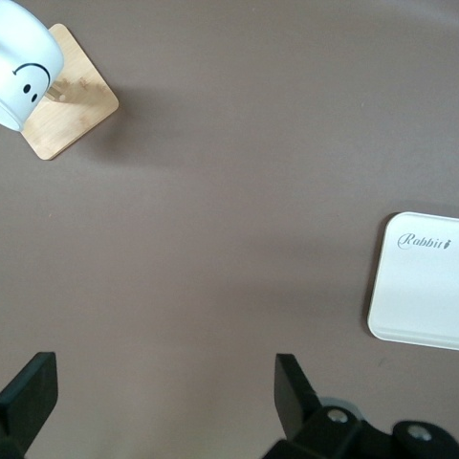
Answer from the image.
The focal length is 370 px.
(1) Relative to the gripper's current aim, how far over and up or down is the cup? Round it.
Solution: 0.15 m to the left / 0.18 m up.
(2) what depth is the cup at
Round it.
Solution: ~0.32 m.
